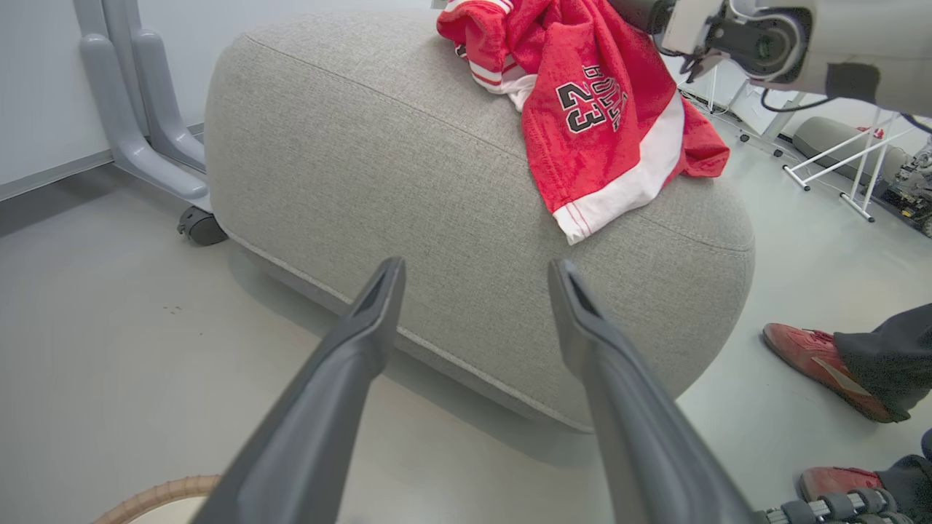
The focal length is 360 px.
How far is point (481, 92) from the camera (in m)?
0.299
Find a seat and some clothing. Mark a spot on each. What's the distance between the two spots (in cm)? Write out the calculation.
Seat: at (379, 159), depth ≈ 28.7 cm
Clothing: at (603, 132), depth ≈ 26.4 cm
Offset in the image plane ≈ 17.2 cm
Depth offset = 28.7 − 26.4 = 2.3 cm
Distance = √(offset in the image plane² + depth offset²) = √(17.2² + 2.3²) = 17.4 cm
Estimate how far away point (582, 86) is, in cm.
25.9
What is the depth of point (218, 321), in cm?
43.8
